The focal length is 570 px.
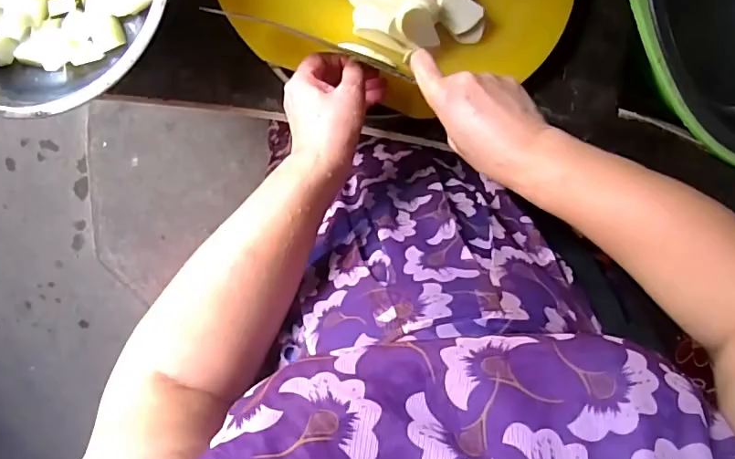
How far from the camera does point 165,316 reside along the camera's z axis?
14.03 inches

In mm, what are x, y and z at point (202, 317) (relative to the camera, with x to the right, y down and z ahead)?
(-108, 57, 357)

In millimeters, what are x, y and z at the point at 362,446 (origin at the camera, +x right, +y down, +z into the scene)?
(0, 86, 214)

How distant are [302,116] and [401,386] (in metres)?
0.267

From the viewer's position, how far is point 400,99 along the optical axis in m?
0.513

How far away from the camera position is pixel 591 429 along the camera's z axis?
203mm

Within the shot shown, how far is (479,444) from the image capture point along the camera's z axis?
215mm

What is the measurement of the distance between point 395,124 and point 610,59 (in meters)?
0.263

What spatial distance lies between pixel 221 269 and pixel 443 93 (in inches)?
8.26

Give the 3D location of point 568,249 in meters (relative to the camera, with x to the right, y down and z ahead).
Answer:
(0.165, 0.012, 0.441)

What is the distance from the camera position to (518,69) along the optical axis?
20.81 inches

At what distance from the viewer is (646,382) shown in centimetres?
21.2

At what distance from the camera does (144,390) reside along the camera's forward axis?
31.9cm

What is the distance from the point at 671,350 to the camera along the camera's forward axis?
0.349 metres

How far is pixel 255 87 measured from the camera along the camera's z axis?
52.2 cm
